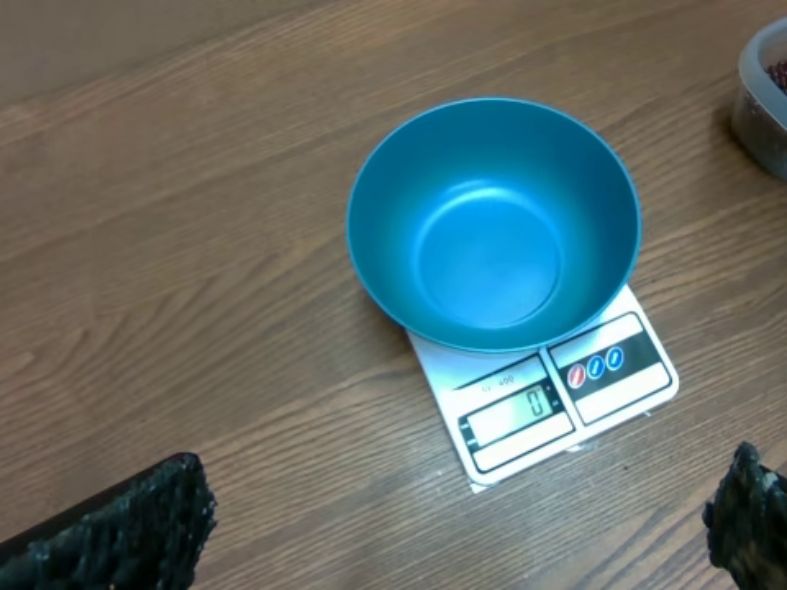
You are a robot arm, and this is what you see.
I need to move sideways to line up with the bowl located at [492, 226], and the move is 1.5 cm right.
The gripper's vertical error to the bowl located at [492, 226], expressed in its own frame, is 4.8 cm down.
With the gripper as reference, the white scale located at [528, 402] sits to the right.
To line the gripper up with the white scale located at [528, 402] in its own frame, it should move 3.8 cm right and 14.0 cm down.
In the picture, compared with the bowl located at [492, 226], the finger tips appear lower.
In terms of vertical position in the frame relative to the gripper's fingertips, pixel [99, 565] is further down.
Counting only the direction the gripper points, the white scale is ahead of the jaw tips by 20.8 cm.
